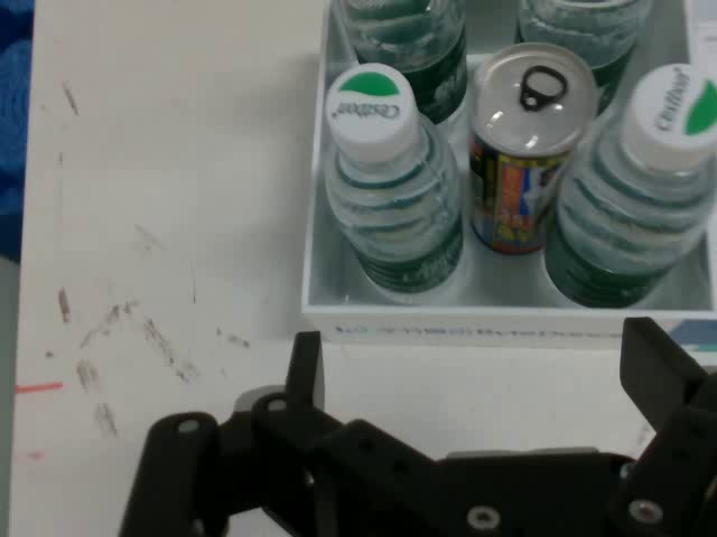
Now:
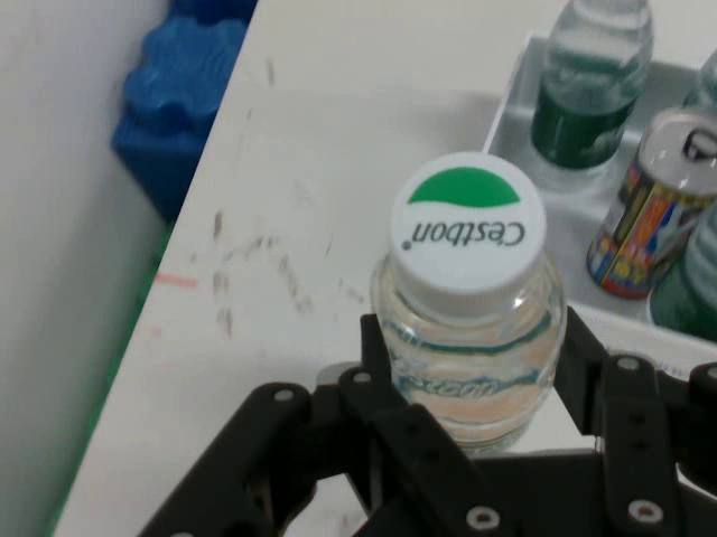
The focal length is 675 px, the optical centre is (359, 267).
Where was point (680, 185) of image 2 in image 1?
[528, 145]
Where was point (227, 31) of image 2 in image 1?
[20, 56]
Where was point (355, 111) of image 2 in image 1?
[177, 121]
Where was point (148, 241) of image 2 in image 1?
hidden
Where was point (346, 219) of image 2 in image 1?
[203, 254]
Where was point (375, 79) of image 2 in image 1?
[189, 75]
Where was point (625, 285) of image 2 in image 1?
[516, 245]
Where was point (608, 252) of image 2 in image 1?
[486, 218]
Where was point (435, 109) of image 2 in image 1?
[264, 90]
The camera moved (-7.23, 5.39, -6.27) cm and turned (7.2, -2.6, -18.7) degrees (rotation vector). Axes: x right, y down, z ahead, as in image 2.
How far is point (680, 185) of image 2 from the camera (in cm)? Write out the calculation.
Same point in image 1: (528, 145)
Lens distortion: small
Without the rotation = (528, 145) rotated by (-7.2, 2.6, 18.7) degrees = (575, 294)
Parallax in y = 294 - 185 = 109 px
Pixels from centre = 294 - 267 = 27 px
Depth = (focal length * move down - pixels from centre * move ahead) / parallax = (675 * 5.39 - 27 * (-6.27)) / 109 = (3638.25 - (-169.29)) / 109 = 3807.54 / 109 = 34.9 cm
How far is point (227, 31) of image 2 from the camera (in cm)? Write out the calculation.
Same point in image 1: (20, 56)
Lens distortion: small
Without the rotation = (20, 56) rotated by (-7.2, 2.6, 18.7) degrees = (136, 62)
Parallax in x = 136 - 227 = -91 px
Pixels from centre = 136 - 359 = -223 px
Depth = (focal length * move right - pixels from centre * move ahead) / parallax = (675 * (-7.23) - (-223) * (-6.27)) / (-91) = (-4880.25 - 1398.21) / (-91) = -6278.46 / (-91) = 69.0 cm
